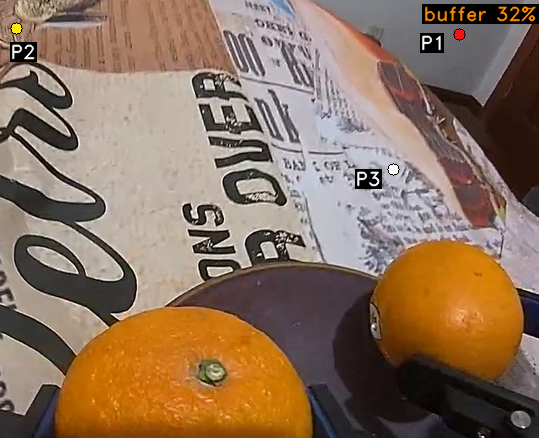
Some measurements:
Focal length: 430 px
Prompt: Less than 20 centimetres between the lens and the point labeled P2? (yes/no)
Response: No.

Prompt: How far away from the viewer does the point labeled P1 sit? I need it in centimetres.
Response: 174.0

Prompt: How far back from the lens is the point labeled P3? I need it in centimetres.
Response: 32.3

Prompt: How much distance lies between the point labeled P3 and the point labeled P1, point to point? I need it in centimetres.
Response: 184.5

